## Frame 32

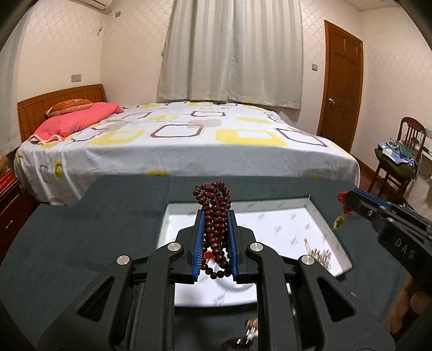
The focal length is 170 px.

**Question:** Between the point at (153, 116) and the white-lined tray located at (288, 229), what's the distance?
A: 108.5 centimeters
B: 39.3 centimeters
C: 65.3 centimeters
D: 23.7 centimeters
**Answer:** A

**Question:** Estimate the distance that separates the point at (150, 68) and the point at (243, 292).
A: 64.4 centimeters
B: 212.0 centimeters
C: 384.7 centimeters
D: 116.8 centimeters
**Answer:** B

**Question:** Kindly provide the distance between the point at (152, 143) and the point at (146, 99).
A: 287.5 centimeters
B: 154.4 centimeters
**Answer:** B

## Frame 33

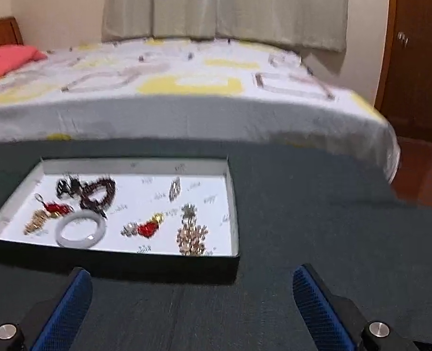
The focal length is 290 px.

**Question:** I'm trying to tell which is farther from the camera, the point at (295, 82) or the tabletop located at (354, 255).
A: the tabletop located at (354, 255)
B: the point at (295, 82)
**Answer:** B

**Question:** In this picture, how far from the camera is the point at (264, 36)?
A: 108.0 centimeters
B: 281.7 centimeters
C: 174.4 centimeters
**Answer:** C

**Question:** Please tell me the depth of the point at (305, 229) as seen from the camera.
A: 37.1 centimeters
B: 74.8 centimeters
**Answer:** A

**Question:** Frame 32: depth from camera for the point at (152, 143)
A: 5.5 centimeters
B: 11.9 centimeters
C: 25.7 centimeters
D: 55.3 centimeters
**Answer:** D

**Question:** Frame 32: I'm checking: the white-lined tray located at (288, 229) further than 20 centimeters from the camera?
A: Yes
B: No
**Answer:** A

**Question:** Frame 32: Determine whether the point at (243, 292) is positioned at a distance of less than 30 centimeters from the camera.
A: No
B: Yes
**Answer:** B

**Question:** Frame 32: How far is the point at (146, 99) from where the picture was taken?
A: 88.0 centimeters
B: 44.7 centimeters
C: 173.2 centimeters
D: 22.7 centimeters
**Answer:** C

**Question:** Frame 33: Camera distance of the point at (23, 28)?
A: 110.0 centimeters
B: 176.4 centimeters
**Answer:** B

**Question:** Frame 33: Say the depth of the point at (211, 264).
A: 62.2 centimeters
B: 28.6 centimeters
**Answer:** B

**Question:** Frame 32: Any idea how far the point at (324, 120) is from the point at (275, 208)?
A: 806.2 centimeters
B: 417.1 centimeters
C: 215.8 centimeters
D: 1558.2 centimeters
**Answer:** C

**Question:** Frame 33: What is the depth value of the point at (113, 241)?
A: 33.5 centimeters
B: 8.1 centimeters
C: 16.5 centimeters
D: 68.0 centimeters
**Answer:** A

